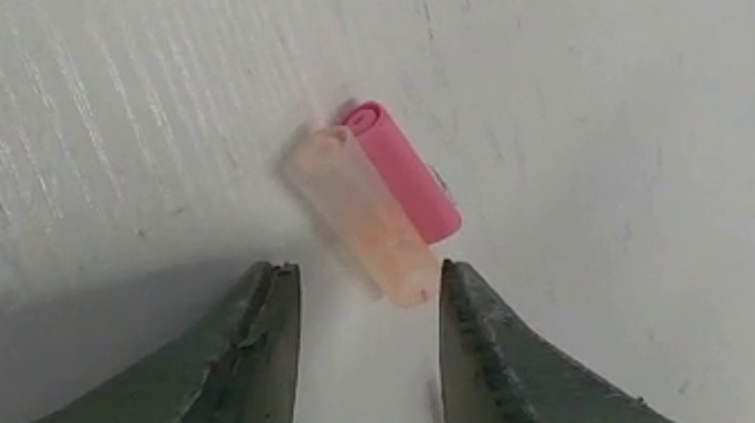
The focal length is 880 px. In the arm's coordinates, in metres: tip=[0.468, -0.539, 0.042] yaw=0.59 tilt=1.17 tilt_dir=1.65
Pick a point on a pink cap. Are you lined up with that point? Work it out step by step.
Pink cap: at (411, 180)
Spot straight below the gripper: (322, 275)
Error right in the picture ≈ 0.014 m
Error up in the picture ≈ 0.017 m
Picture right, in the arm's axes = (cos(yaw), sin(yaw)) = (cos(0.59), sin(0.59)) = (0.831, 0.556)
Picture up, in the arm's axes = (-sin(yaw), cos(yaw)) = (-0.556, 0.831)
Move = error right × picture right + error up × picture up = 0.014 × (0.831, 0.556) + 0.017 × (-0.556, 0.831) = (0.002, 0.022) m
Goal = tip + move = (0.468, -0.539) + (0.002, 0.022) = (0.470, -0.517) m
Length of the move = √(0.002² + 0.022²) = 0.022 m
Lined up (within 0.02 m)? 0.022 ≥ 0.02, so no
